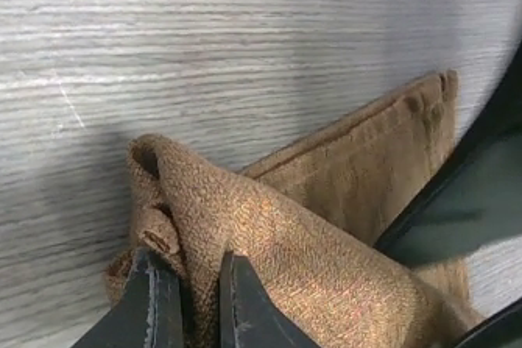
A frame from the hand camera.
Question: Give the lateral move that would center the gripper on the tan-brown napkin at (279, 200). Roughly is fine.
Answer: 2 centimeters right

